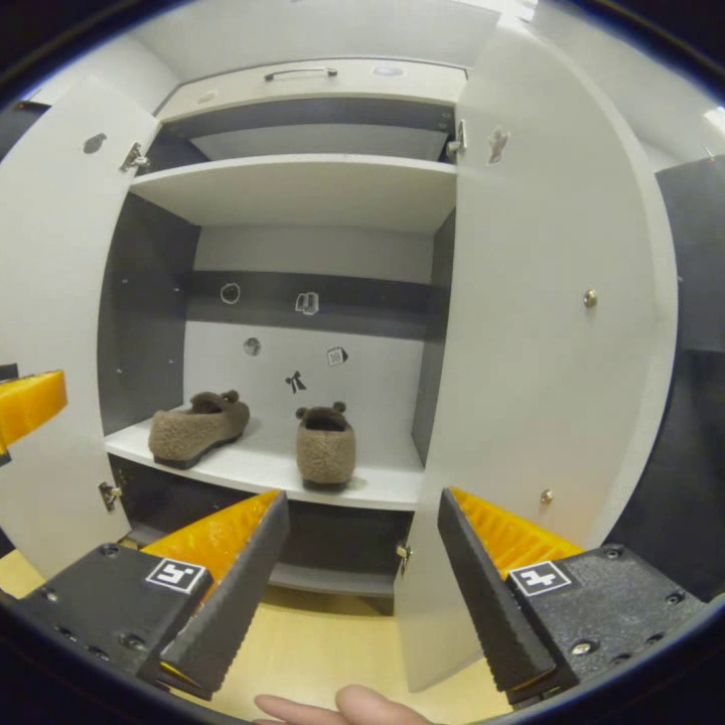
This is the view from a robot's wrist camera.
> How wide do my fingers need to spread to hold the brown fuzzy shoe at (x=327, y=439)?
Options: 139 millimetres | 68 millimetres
68 millimetres
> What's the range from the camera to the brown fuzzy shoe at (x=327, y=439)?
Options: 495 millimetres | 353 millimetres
353 millimetres
